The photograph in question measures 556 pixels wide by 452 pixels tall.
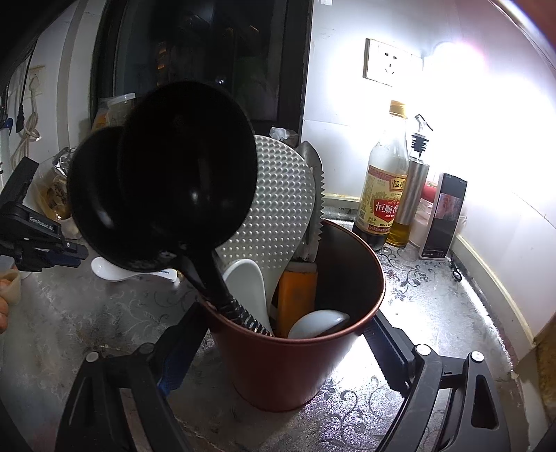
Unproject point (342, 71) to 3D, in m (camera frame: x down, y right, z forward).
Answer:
(-0.289, 0.101, 0.259)

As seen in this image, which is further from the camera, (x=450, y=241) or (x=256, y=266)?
(x=450, y=241)

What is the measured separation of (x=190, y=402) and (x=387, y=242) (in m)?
0.381

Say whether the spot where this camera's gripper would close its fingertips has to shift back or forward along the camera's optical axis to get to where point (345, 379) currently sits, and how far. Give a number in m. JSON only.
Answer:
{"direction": "forward", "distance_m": 0.037}

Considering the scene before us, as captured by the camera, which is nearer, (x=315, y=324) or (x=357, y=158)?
(x=315, y=324)

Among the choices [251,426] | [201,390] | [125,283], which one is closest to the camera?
[251,426]

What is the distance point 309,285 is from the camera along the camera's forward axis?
12.5 cm

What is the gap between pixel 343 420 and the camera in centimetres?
13.1

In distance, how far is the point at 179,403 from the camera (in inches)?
5.22

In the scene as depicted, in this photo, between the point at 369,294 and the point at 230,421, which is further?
the point at 230,421

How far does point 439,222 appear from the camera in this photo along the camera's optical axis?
29.5cm

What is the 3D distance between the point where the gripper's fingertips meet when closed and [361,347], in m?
0.129

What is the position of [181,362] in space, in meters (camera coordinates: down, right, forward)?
(0.049, -0.042, 0.072)

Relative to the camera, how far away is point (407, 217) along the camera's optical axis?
1.078 feet

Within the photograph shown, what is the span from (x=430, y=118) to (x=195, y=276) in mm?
456

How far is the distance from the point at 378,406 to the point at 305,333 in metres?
0.133

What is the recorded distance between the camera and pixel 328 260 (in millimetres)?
135

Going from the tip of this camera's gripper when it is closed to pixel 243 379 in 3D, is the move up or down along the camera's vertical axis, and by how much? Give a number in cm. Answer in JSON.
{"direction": "down", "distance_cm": 4.3}

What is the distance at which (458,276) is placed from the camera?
28.7 cm

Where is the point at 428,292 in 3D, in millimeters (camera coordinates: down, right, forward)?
(73, 223, 262)

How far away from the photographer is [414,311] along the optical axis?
0.766ft

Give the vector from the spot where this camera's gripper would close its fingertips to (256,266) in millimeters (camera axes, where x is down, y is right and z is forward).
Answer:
(-26, -13, -26)

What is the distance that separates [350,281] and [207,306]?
8.4 centimetres

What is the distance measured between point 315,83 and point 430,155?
232 millimetres

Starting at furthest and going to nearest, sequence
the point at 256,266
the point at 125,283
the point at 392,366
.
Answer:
the point at 125,283 > the point at 256,266 > the point at 392,366

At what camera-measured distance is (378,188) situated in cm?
27.8

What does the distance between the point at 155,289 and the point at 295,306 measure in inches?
8.06
